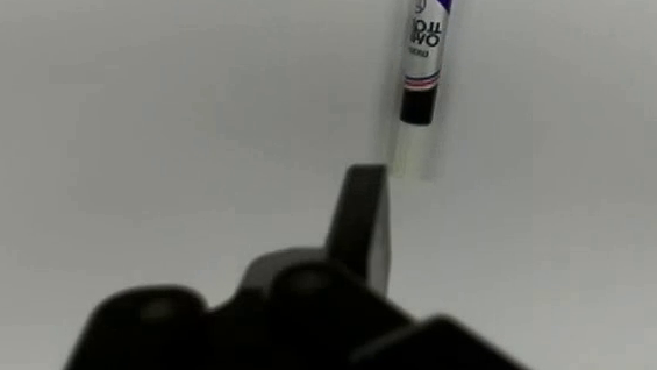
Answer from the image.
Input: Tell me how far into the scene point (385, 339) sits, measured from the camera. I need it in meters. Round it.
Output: 0.10 m
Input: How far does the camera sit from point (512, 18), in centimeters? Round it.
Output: 38 cm
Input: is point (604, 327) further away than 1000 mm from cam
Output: no
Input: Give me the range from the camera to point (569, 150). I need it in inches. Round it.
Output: 16 in
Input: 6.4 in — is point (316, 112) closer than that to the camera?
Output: no
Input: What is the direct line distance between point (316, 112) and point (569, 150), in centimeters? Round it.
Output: 12 cm
